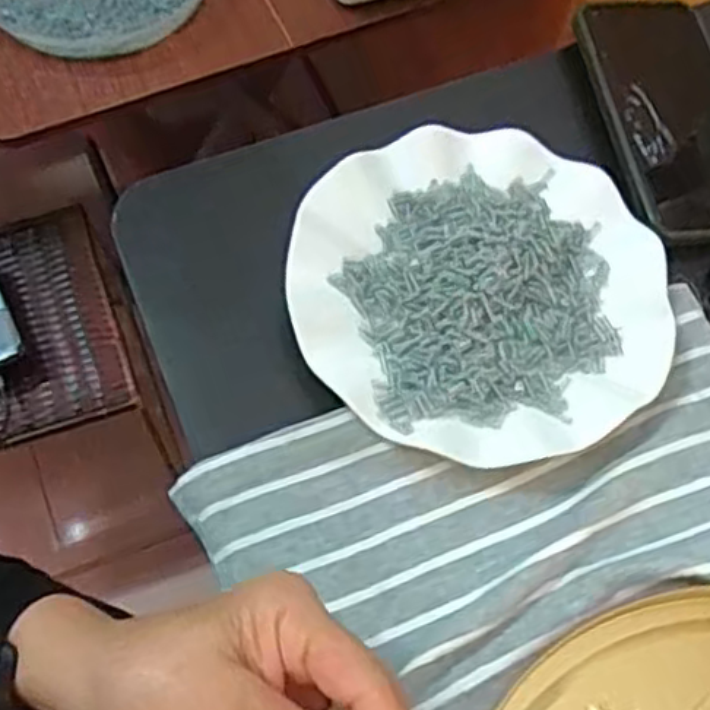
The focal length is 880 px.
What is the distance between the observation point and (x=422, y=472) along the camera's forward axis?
1.367 ft

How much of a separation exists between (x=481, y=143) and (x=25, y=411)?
1.920 feet

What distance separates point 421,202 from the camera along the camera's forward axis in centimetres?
47.1

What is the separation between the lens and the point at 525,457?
407mm

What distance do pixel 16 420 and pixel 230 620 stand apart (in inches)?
24.69

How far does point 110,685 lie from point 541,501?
0.211 metres

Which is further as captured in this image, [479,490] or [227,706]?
[479,490]

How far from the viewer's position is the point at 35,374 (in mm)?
884

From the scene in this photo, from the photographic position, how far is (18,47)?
76.4cm

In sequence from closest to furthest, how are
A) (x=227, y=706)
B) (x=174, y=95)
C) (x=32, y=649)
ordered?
(x=227, y=706)
(x=32, y=649)
(x=174, y=95)

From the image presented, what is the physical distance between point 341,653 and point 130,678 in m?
0.072

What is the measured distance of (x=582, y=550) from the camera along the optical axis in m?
0.407

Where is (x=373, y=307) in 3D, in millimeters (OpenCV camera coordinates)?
(8, -25, 442)

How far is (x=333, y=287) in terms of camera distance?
0.440 meters

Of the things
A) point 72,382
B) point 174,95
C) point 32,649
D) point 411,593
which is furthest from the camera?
point 72,382

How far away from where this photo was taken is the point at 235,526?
40.1 cm

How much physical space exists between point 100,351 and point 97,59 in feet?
0.968

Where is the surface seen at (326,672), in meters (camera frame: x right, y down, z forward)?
(-0.011, 0.107, 0.304)

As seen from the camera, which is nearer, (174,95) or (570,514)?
(570,514)

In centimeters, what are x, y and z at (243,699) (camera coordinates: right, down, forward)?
(-3.8, 11.3, 29.4)

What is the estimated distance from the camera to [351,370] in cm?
42.1

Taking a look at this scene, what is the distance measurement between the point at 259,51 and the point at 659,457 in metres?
0.558
